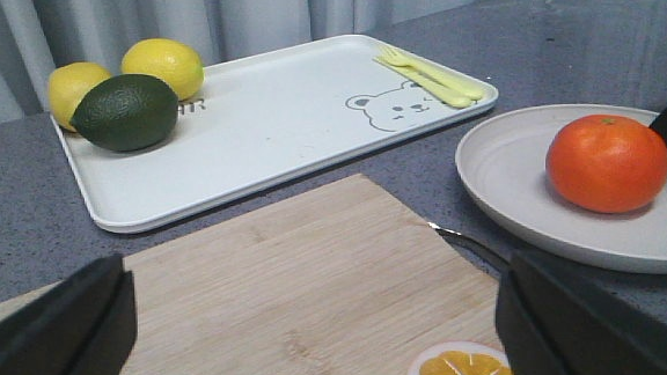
**If the arm jogs its gripper a bit to the right in the camera image, does that move it away from or toward the glossy red-orange orange located at (x=606, y=160)?**
Toward

**To push the glossy red-orange orange located at (x=606, y=160) off the nearer of the photo's left and right edges, which side of it do I poke, right or left?**
Left

**If this image were displayed mirrored, would the part of the plate located at (x=500, y=155) show up on the left or right half?**
Left

